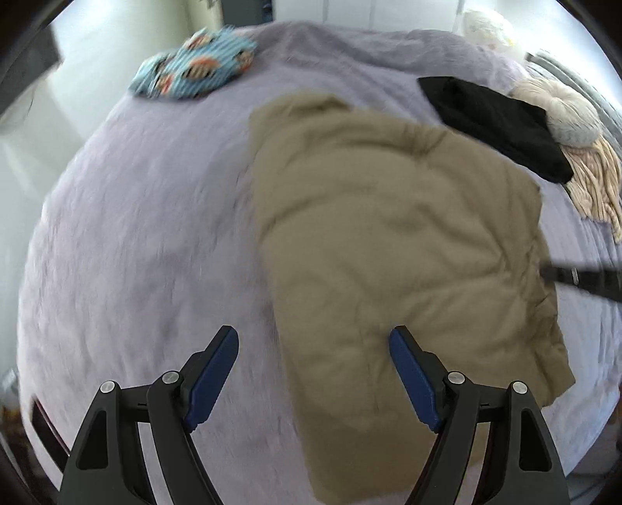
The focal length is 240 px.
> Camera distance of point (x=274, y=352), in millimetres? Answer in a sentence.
Relative to the camera, point (x=274, y=352) sits at a depth of 191 millimetres.
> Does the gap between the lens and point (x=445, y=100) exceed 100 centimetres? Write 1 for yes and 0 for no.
0
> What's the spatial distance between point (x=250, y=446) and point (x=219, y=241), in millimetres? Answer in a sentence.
The vector from point (x=250, y=446) to point (x=219, y=241) has a length of 198 millimetres.
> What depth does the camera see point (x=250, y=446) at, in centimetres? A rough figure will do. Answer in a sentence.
Along the camera's viewing axis, point (x=250, y=446) is 15 centimetres out.
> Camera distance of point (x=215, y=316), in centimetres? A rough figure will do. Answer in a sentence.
Seen from the camera, point (x=215, y=316) lies at a depth of 20 centimetres.
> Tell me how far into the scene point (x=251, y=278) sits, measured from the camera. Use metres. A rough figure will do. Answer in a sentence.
Point (x=251, y=278) lies at roughly 0.22 metres from the camera.
